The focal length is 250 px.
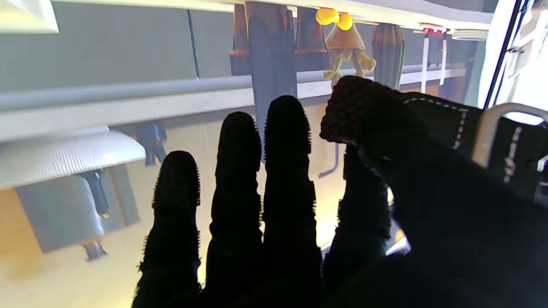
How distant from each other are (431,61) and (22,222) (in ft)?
2.937

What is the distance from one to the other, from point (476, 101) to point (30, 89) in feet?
4.137

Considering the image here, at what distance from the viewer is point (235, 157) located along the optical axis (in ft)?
0.338

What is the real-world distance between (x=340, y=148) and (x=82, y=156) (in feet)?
1.487

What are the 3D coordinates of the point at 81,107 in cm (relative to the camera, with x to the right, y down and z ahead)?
(-21.3, -5.1, 27.2)

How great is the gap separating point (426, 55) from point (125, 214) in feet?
2.557

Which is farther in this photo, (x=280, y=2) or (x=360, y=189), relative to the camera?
(x=280, y=2)

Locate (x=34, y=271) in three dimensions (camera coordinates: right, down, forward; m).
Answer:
(-0.275, 0.135, 0.282)

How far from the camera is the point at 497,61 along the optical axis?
0.912m

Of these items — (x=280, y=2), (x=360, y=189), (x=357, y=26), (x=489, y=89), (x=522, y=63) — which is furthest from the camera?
(x=522, y=63)

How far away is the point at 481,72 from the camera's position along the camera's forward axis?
909 mm

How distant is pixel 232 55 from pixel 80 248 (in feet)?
1.040

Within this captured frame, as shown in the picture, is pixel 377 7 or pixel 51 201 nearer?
pixel 51 201

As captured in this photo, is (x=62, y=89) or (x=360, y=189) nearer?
(x=360, y=189)

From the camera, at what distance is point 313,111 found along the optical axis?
0.466m

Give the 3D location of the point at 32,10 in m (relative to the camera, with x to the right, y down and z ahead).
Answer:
(-0.233, -0.139, 0.233)

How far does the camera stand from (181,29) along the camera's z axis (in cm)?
31.0

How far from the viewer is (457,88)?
0.825 m

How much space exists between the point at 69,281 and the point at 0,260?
7.3cm

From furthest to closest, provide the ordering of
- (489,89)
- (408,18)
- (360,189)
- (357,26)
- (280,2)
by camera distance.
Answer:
1. (489,89)
2. (408,18)
3. (357,26)
4. (280,2)
5. (360,189)

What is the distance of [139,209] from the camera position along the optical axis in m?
0.332

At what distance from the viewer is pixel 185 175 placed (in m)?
0.105

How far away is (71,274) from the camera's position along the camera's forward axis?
0.305 m
